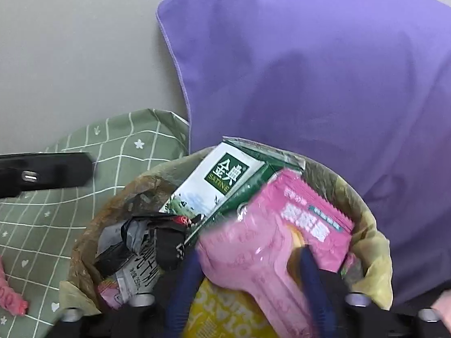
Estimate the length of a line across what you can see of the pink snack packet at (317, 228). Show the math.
Real size ≈ 6.2 cm
Opposite edges: (265, 185), (347, 252)
Size in the image = √((347 - 265)² + (252 - 185)²) = 106 px
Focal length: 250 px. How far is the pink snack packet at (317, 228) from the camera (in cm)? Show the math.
Depth = focal length × real size / size in the image = 250 × 6.2 / 106 = 14.6 cm
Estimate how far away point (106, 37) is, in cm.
28.8
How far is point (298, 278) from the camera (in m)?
0.108
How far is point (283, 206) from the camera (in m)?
0.143
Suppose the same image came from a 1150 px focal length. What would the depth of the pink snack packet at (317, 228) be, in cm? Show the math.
Depth = focal length × real size / size in the image = 1150 × 6.2 / 106 = 67.3 cm
